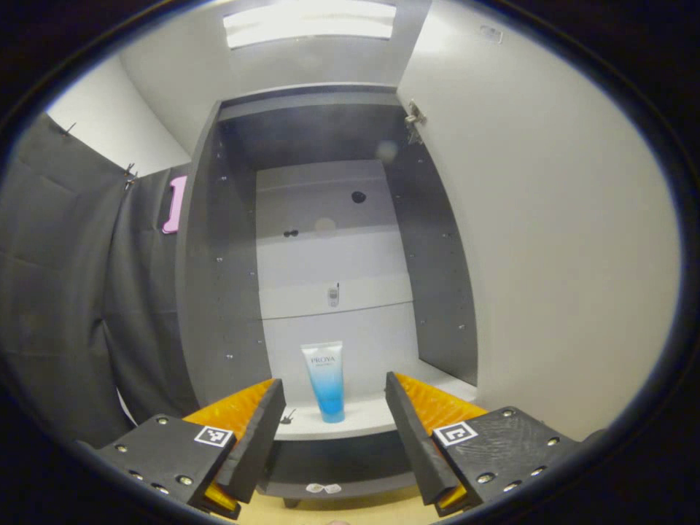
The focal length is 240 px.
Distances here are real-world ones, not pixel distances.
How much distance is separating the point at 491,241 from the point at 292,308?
0.451 m

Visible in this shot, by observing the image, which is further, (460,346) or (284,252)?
(284,252)

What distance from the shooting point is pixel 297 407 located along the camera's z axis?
319mm

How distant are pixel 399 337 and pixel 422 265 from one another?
21.3 cm

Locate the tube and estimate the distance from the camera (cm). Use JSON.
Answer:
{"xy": [324, 379], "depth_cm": 26.7}

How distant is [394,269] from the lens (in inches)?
22.75

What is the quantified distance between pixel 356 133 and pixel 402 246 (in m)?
0.346

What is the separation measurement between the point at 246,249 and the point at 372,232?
1.036 ft

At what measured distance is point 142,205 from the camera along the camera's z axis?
773 millimetres

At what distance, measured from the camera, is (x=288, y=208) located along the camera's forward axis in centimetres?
60.0

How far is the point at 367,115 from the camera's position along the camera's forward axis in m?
0.403

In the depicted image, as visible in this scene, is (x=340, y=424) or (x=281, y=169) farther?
(x=281, y=169)

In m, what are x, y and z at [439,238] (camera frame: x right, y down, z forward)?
(0.159, -0.049, 0.391)

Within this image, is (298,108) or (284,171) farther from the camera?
(284,171)

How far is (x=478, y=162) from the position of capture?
0.223m

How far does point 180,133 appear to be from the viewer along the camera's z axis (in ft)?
5.327

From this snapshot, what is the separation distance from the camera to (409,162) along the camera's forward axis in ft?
1.485

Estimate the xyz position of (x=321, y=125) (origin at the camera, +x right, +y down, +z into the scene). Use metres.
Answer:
(-0.057, -0.343, 0.425)
